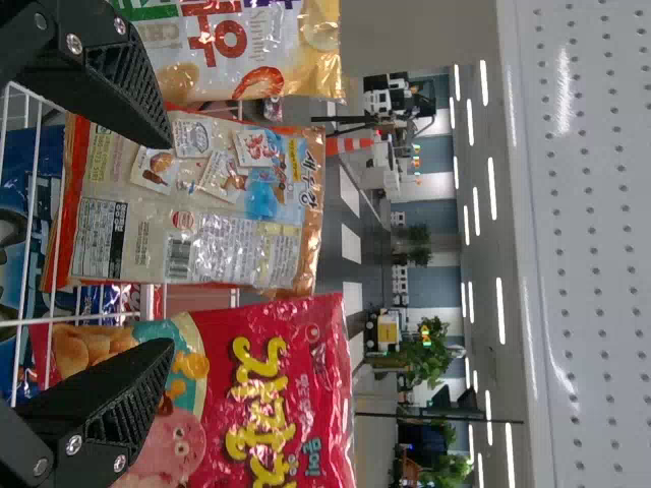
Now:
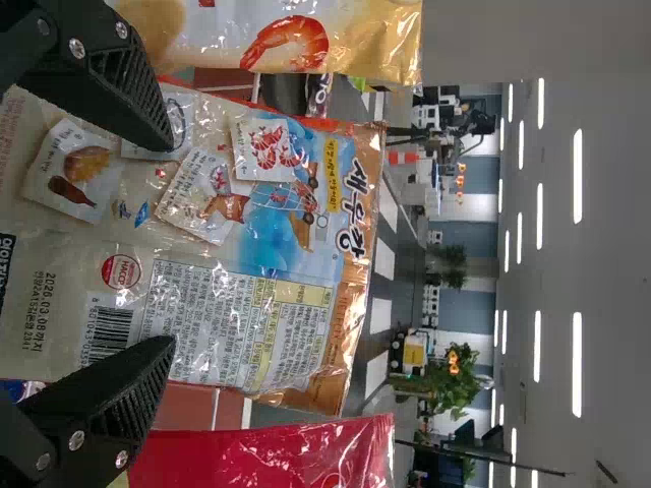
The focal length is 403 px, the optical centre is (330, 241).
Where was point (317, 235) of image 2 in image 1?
[288, 195]
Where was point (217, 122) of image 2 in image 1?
[225, 134]
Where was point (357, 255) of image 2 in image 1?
[313, 207]
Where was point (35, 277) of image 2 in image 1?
[138, 224]
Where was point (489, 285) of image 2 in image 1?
[453, 259]
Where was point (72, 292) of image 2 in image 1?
[159, 232]
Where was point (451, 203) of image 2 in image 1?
[410, 184]
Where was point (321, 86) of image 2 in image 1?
hidden
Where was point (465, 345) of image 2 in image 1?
[435, 318]
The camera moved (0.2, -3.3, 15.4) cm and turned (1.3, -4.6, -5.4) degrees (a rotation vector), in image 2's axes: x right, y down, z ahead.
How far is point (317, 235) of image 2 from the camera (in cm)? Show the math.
Same point in image 1: (288, 195)
Lens distortion: small
Without the rotation = (288, 195) rotated by (-1.3, 4.6, 5.4) degrees = (325, 202)
Shift in y = 202 - 235 = -33 px
Pixels from centre = 202 - 241 = -39 px
Depth = (focal length * move down - pixels from centre * move ahead) / shift = (403 * (-3.3) - (-39) * 15.4) / (-33) = (-1329.9 - (-600.6)) / (-33) = -729.3 / (-33) = 22.1 cm
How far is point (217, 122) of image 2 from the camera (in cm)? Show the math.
Same point in image 1: (225, 134)
Lens distortion: small
Without the rotation = (225, 134) rotated by (-1.3, 4.6, 5.4) degrees = (269, 138)
Shift in x = 269 - 217 = 52 px
Pixels from centre = 269 - 330 = -61 px
Depth = (focal length * move right - pixels from centre * move ahead) / shift = (403 * 0.2 - (-61) * 15.4) / 52 = (80.6 - (-939.4)) / 52 = 1020 / 52 = 19.6 cm
